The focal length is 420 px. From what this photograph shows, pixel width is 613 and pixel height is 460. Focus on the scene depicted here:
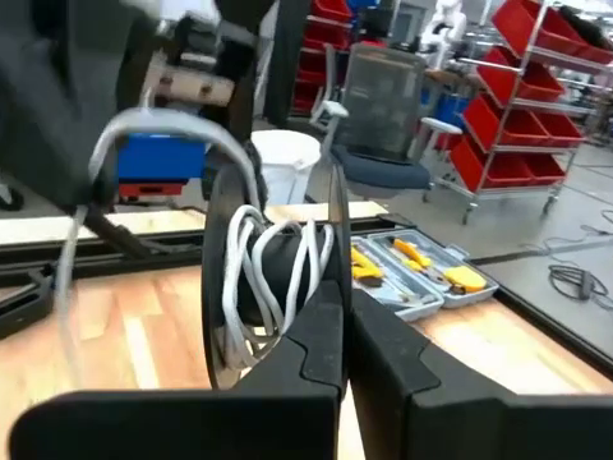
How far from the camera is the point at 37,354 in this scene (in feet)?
1.334

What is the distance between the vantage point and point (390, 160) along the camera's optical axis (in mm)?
2348

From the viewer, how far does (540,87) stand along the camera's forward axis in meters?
2.912

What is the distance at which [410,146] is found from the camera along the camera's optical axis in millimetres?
2607

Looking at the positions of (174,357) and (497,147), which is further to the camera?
(497,147)

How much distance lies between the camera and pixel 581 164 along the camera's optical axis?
209.74 inches

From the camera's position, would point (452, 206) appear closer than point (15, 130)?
No

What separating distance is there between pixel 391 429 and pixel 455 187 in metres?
3.460

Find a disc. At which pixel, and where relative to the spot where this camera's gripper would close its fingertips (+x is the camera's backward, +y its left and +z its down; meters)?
(328,261), offset (-0.009, 0.004, -0.010)

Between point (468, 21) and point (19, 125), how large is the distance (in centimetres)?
375.3

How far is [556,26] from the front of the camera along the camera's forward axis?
2.853 metres

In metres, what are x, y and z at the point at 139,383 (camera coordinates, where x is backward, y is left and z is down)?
(-0.397, 0.162, 0.149)

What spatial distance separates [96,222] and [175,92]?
14.70 inches

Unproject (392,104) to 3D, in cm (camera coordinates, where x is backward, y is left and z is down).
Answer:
(-256.7, -53.4, -78.0)

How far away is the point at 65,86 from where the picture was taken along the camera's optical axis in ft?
0.385

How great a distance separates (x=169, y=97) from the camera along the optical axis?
19.5 centimetres

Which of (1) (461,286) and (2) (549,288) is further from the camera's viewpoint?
(2) (549,288)

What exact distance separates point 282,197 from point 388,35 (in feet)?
11.501
